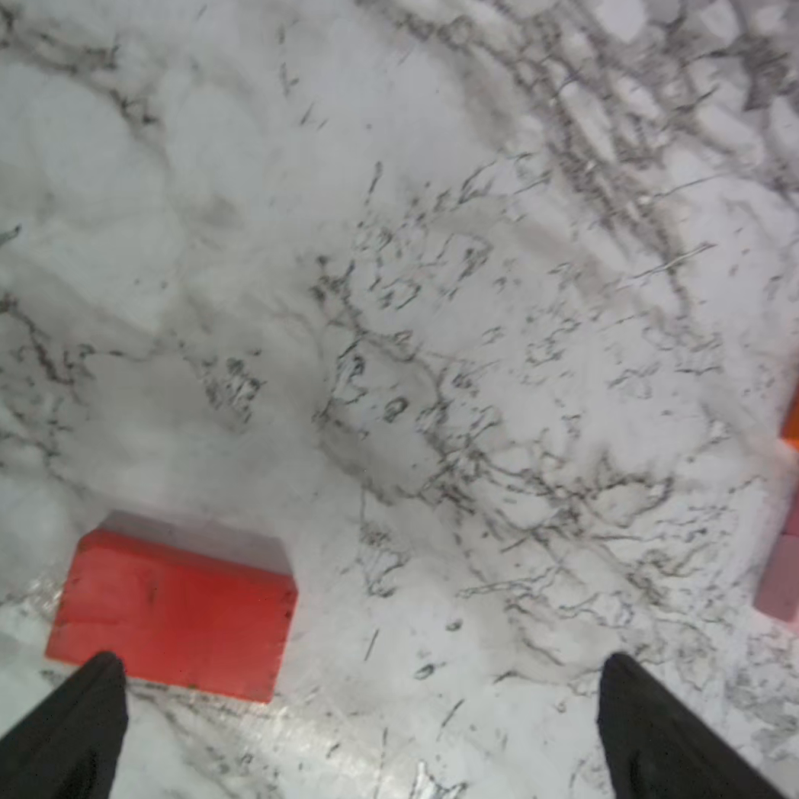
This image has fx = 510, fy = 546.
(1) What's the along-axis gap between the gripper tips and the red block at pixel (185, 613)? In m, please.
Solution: approximately 0.035 meters
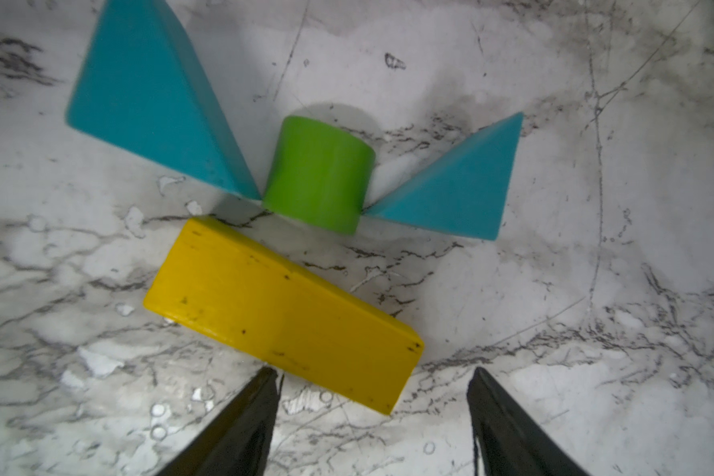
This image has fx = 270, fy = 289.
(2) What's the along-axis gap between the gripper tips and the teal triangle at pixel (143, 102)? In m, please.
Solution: approximately 0.008 meters
